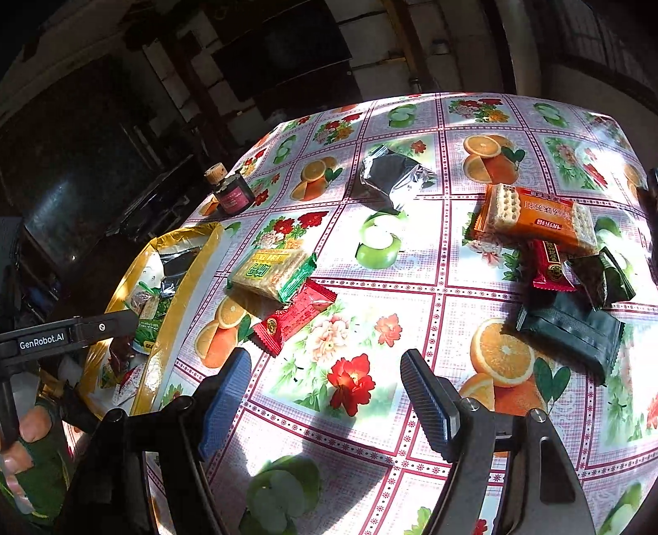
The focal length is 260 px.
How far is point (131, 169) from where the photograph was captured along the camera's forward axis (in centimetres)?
235.6

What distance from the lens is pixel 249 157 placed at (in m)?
0.583

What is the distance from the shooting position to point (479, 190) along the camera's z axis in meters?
0.229

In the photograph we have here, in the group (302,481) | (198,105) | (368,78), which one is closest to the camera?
(302,481)

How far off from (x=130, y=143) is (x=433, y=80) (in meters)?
3.456

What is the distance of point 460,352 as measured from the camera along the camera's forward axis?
0.143 metres

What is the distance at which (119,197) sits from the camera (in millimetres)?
2269

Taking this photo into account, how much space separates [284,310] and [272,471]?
0.123 metres

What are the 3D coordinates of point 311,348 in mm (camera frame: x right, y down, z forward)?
(-13, 61, 187)

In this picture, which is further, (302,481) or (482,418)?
(302,481)

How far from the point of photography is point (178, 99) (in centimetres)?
216.9

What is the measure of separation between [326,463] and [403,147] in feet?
1.143

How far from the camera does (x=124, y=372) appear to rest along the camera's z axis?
0.746 feet

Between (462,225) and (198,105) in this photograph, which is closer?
(462,225)

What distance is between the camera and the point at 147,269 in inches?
14.53

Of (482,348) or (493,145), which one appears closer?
(482,348)

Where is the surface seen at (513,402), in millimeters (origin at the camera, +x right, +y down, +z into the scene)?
(111, 77, 106)

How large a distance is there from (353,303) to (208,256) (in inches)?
7.91

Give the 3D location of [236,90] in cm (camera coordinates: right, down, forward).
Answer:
(-95.8, -188.3, 209.8)

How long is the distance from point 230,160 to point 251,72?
48.85 inches

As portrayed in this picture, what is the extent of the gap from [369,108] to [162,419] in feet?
1.660

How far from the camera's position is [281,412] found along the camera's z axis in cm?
15.7

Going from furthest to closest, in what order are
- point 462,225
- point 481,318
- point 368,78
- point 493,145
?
point 368,78, point 493,145, point 462,225, point 481,318
